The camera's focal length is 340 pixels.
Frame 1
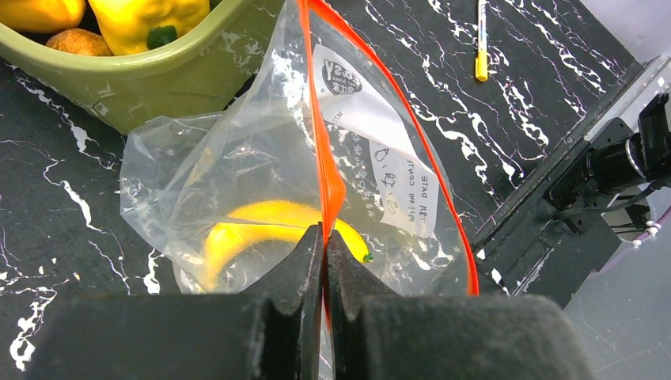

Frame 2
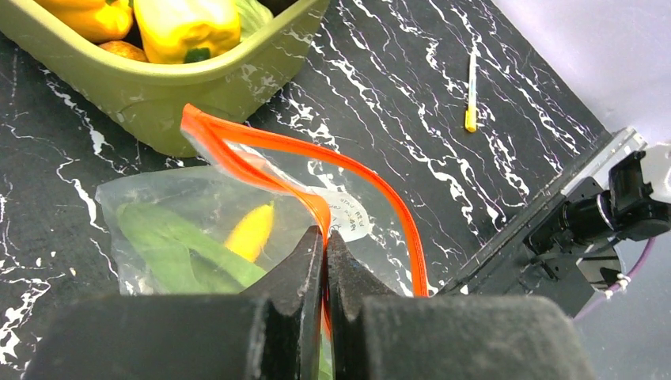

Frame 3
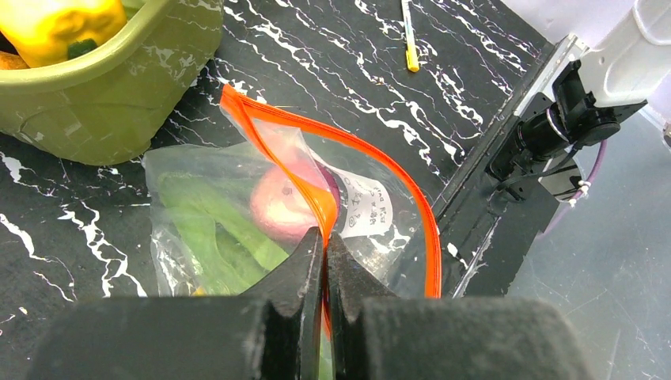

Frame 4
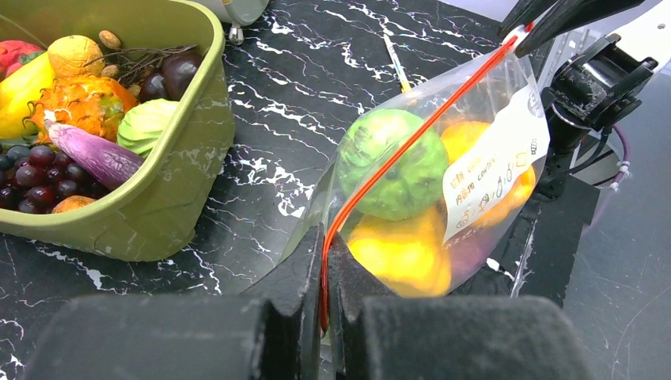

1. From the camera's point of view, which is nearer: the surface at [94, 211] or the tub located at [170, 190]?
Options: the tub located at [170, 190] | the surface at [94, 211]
the surface at [94, 211]
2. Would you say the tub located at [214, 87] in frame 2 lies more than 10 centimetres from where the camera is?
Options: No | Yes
Yes
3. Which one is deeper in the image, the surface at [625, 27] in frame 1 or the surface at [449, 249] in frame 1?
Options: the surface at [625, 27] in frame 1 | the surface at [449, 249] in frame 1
the surface at [625, 27] in frame 1
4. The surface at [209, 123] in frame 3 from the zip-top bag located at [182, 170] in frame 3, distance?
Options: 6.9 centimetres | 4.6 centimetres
6.9 centimetres
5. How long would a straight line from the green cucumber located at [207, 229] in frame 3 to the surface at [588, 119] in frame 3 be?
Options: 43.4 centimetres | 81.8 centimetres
43.4 centimetres
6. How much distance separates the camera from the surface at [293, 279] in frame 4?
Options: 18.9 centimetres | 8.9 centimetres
8.9 centimetres
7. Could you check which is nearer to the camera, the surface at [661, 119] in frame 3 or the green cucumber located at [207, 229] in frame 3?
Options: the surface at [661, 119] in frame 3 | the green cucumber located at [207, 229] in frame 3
the green cucumber located at [207, 229] in frame 3
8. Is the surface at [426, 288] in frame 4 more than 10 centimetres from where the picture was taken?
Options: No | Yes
Yes
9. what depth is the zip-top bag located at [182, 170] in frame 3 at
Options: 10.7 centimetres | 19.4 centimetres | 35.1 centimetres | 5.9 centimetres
35.1 centimetres
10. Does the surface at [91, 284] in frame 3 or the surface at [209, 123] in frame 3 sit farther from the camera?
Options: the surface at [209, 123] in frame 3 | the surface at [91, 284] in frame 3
the surface at [209, 123] in frame 3
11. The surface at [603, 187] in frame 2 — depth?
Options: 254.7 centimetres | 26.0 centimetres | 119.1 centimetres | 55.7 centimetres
55.7 centimetres
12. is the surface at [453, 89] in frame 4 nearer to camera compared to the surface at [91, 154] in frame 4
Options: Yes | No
Yes
